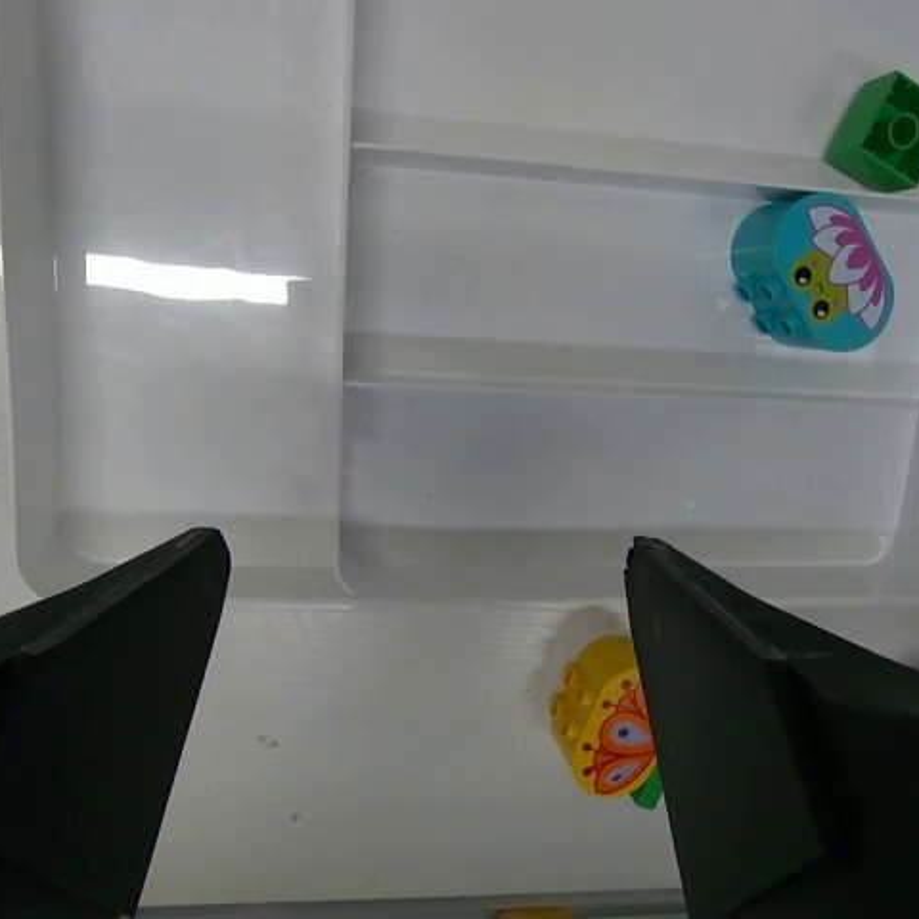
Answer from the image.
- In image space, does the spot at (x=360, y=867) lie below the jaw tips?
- yes
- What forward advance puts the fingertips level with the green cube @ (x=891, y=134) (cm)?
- 20.2 cm
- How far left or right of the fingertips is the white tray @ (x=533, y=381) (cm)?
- 3.9 cm to the right
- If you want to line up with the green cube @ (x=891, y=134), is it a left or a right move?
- right
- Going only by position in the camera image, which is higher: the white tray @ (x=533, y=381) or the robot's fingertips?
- the white tray @ (x=533, y=381)
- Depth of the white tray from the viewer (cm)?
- 30.8 cm
